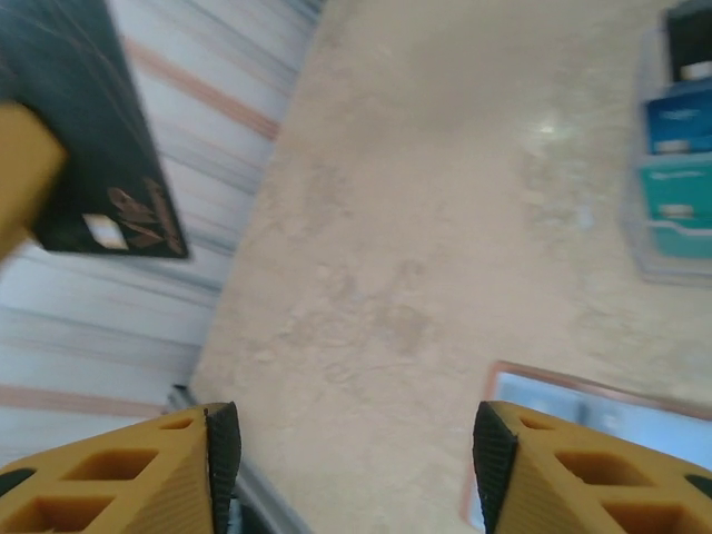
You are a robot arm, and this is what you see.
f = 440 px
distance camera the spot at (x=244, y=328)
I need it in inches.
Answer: I'd estimate 23.9in.
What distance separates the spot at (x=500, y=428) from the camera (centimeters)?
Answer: 8.0cm from the camera.
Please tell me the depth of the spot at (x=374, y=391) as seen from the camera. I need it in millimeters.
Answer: About 383mm.
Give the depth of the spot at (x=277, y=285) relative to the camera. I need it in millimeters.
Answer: It's 570mm away.
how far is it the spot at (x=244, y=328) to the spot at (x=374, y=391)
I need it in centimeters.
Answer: About 28.1cm, straight-line.
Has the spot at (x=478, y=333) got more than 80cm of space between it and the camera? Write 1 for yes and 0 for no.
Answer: 0
